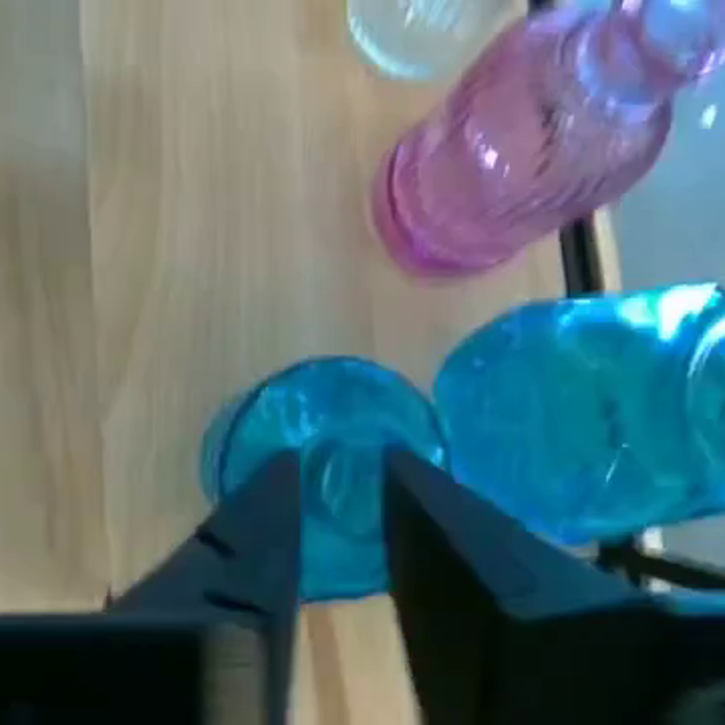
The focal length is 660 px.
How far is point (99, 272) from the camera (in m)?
0.249
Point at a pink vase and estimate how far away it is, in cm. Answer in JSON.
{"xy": [542, 137], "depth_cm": 17.7}
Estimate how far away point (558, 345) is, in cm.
18.8
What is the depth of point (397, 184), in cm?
24.9
